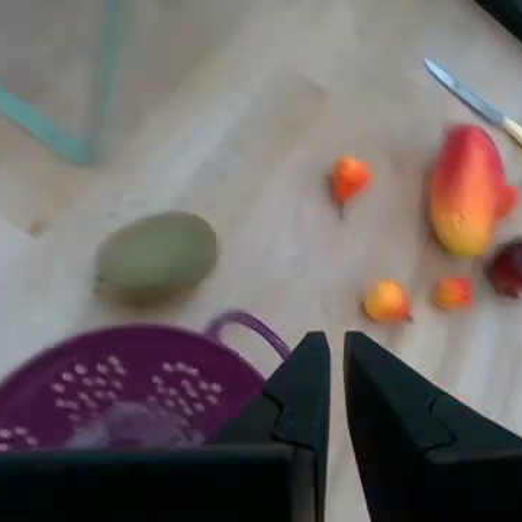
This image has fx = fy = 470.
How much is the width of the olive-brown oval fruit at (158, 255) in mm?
around 47 millimeters

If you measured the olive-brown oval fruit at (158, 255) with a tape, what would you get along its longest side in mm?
around 70 millimeters

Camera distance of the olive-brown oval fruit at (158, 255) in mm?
around 259 millimeters

